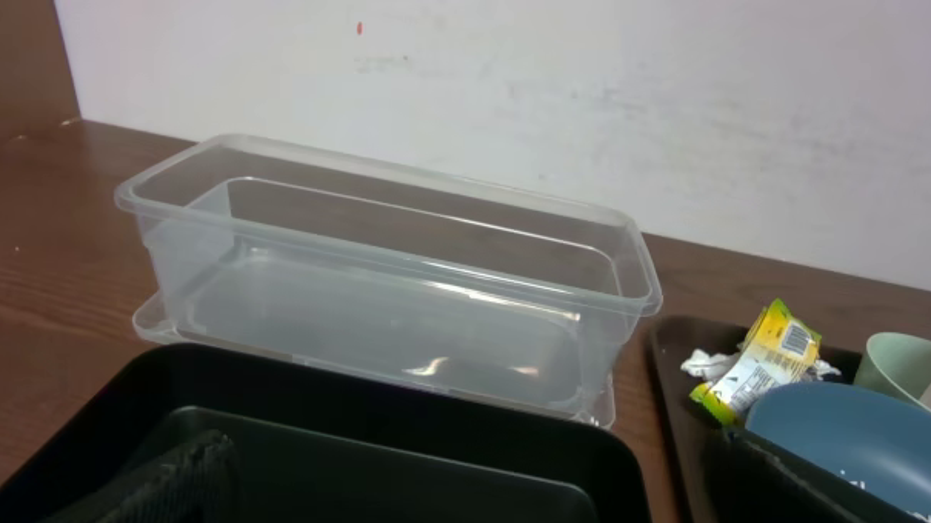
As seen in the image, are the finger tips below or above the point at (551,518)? above
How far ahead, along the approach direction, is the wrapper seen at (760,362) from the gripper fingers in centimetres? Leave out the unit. 21.8
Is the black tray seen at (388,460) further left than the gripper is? yes
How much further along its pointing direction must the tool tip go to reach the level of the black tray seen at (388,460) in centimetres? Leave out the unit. 13.6
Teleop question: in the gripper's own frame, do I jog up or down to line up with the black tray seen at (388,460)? down
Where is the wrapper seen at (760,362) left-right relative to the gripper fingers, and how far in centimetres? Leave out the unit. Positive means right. 20.5
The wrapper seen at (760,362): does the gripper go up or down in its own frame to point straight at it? down
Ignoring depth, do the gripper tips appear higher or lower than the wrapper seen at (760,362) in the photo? lower
